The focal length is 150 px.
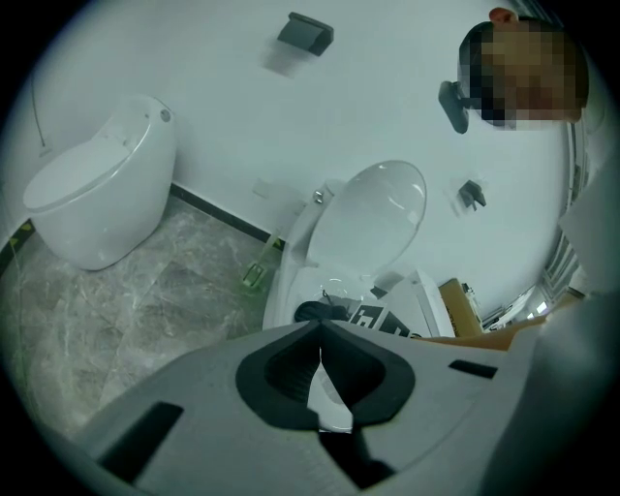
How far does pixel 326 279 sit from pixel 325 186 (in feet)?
0.989

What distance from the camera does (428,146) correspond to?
512 millimetres

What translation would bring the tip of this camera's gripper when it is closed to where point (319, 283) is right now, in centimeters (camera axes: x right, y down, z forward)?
(0.3, 5.2, 31.6)

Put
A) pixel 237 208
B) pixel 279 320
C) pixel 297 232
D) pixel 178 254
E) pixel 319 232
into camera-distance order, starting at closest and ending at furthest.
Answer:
1. pixel 279 320
2. pixel 319 232
3. pixel 297 232
4. pixel 178 254
5. pixel 237 208

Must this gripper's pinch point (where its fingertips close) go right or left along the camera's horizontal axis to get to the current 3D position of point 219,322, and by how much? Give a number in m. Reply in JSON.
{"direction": "left", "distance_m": 0.422}

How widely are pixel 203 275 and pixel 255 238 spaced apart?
402 mm

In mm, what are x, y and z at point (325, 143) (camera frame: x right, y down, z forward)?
(42, -460, 568)

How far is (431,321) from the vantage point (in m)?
0.635

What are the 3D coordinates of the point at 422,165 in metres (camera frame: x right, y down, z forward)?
(0.534, -0.412, 0.576)

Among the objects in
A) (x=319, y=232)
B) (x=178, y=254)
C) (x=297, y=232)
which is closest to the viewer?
(x=319, y=232)

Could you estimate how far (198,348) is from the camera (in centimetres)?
41.3

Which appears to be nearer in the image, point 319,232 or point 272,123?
point 319,232

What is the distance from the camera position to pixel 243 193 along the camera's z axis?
0.733 metres

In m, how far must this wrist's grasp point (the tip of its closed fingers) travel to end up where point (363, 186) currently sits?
0.369

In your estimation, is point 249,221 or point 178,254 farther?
point 249,221

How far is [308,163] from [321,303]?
61.2cm

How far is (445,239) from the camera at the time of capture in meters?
0.851

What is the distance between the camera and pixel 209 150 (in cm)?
57.3

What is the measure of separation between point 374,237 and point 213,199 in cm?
89.9

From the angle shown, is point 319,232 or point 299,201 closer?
point 319,232

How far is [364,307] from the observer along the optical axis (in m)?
0.197

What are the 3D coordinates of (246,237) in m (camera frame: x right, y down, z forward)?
(-0.443, -0.064, 0.891)

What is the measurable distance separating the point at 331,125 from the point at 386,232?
50.2 cm

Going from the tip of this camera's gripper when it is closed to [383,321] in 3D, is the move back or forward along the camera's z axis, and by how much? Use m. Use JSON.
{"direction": "forward", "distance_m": 0.044}

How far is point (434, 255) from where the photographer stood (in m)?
0.951

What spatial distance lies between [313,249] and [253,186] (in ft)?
1.701

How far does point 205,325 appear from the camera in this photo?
483 mm
